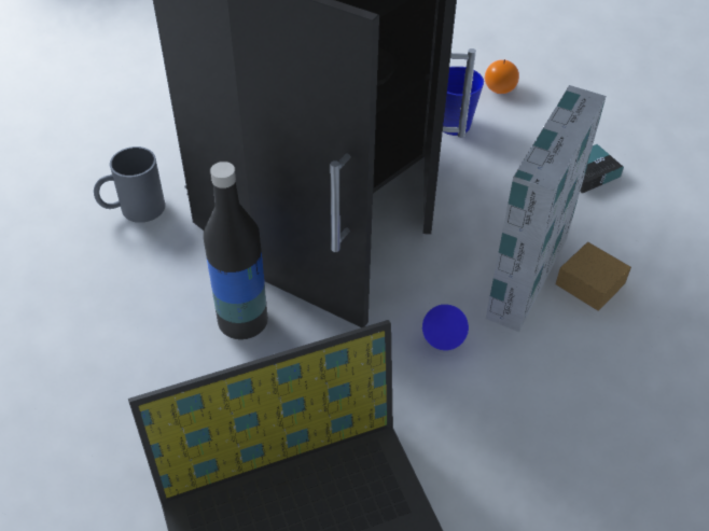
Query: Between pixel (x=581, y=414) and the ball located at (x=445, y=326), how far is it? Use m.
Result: around 0.22m
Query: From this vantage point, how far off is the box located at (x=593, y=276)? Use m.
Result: around 1.33m
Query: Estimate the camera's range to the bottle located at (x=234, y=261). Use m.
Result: around 1.16m
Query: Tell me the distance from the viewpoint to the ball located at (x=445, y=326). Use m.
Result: around 1.23m
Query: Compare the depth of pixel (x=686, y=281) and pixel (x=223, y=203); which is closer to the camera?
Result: pixel (x=223, y=203)
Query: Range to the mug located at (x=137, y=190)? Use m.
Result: around 1.40m
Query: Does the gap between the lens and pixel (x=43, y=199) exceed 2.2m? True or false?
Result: false
